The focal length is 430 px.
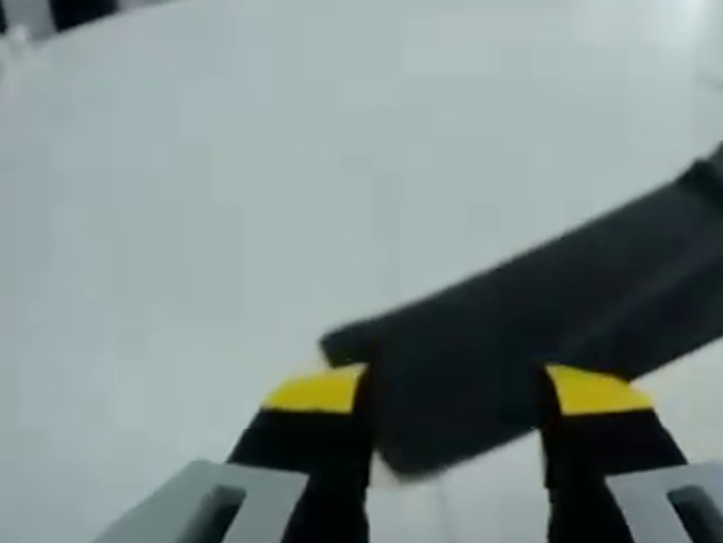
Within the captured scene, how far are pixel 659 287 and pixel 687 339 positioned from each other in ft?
0.131

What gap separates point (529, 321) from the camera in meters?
0.216

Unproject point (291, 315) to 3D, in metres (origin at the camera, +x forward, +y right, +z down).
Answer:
(0.237, -0.040, 0.025)

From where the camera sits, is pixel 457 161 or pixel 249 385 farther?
pixel 457 161

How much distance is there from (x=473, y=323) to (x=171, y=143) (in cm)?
31.3

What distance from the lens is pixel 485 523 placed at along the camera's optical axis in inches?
6.18

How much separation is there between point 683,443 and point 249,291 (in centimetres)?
25.2

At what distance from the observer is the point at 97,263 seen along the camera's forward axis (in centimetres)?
27.5

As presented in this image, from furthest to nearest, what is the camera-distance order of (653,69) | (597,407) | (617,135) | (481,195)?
(653,69)
(617,135)
(481,195)
(597,407)

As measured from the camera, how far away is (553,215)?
262 millimetres

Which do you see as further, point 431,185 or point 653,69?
point 653,69

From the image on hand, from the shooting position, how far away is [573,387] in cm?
8.3

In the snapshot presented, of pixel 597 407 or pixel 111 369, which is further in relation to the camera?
pixel 111 369

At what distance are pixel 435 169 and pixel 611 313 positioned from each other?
163 mm

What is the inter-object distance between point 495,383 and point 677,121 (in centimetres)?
34.3

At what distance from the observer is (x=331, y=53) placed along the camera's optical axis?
452mm

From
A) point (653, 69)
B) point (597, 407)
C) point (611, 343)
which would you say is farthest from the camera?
point (653, 69)

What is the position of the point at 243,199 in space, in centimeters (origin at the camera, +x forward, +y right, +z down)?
(30.2, -8.8, -4.9)

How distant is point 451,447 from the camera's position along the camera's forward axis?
0.181 m

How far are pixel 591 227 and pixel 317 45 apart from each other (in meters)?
0.397

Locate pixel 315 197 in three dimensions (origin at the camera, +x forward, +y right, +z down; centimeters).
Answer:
(29.5, -3.3, -5.1)

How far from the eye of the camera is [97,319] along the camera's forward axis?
245mm

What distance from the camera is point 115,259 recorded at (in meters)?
0.276
